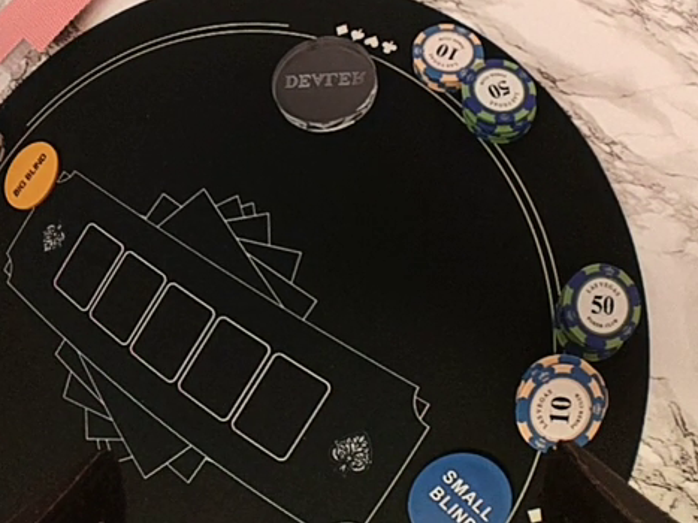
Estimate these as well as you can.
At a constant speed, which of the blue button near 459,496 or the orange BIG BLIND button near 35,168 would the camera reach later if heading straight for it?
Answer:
The orange BIG BLIND button.
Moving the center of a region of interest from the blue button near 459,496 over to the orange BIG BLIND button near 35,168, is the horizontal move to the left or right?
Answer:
Left.
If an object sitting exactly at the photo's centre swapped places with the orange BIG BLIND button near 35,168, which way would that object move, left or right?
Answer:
Left.
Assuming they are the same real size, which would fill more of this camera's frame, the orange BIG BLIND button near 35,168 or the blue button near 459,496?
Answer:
The blue button.
